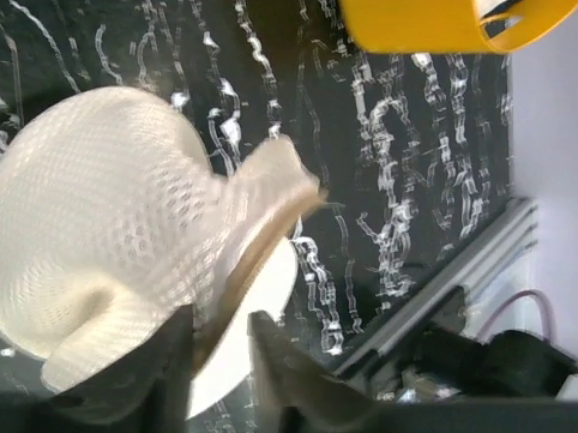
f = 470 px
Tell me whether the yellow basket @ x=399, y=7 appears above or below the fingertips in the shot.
above

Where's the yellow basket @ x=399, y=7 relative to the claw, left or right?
right

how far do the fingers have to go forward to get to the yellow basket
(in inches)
10.4 in

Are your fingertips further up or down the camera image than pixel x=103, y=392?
up

